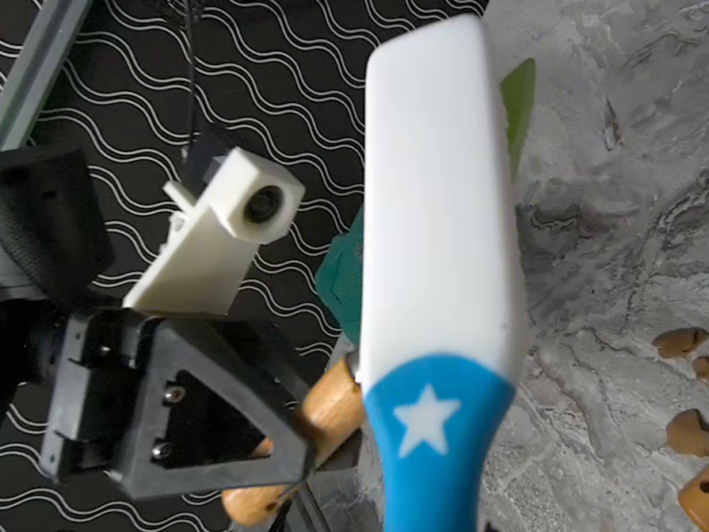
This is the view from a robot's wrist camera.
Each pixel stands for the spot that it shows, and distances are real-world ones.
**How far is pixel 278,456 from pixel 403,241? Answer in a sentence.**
The actual distance between pixel 278,456 and pixel 403,241 is close to 12.0 centimetres.

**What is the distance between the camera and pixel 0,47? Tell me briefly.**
Along the camera's viewing axis, pixel 0,47 is 54.1 centimetres out.

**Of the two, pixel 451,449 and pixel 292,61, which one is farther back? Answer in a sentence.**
When pixel 451,449 and pixel 292,61 are compared by camera distance, the farther is pixel 292,61.

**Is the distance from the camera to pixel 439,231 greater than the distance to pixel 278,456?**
nope

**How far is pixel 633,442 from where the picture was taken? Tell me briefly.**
The range from the camera to pixel 633,442 is 28.9 centimetres.

